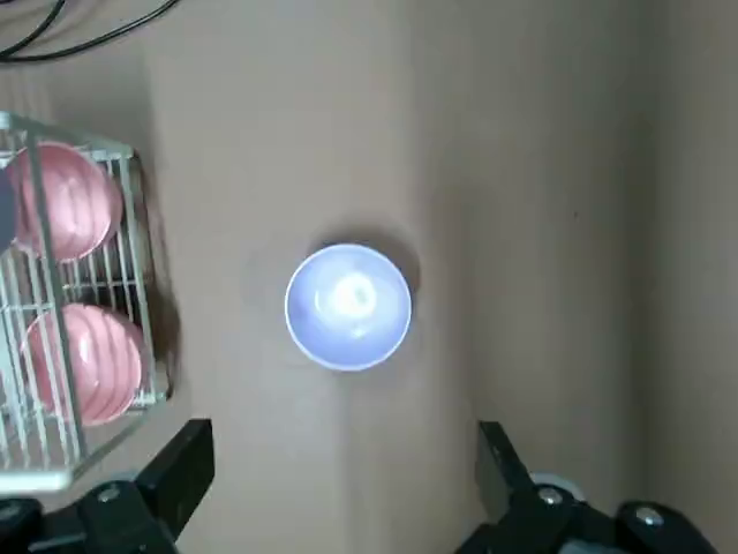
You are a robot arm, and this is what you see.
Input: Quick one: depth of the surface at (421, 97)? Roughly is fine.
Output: 49 cm.
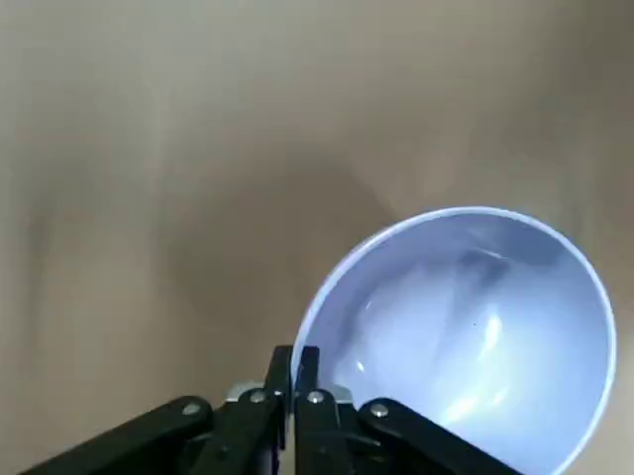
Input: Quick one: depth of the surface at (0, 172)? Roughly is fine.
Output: 19 cm.
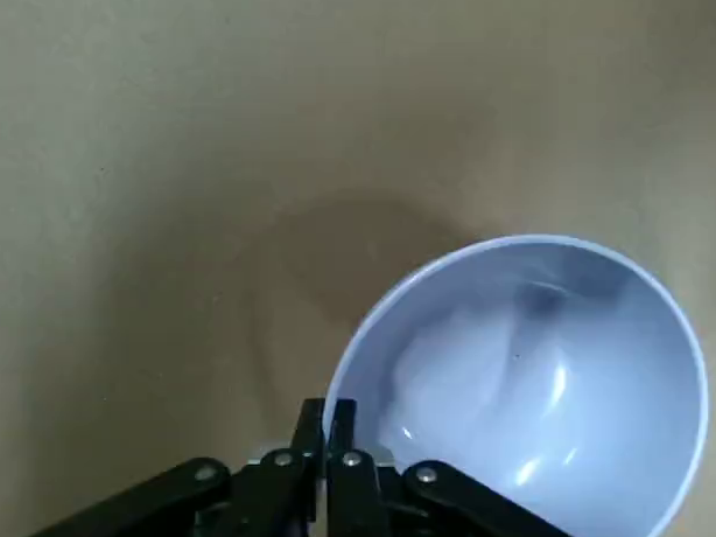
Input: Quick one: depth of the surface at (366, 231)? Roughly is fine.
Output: 19 cm.
